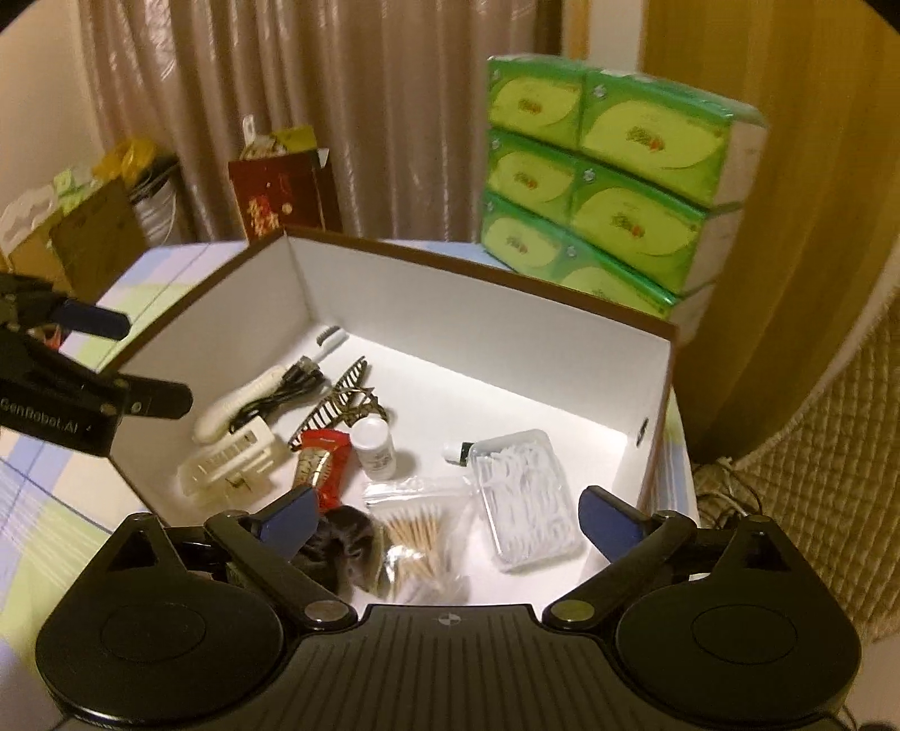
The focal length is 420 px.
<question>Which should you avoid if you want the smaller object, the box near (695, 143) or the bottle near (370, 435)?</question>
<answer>The box</answer>
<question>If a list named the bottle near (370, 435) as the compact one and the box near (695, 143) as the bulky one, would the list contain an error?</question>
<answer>No</answer>
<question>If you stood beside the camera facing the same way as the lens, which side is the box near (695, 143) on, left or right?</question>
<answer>Right</answer>
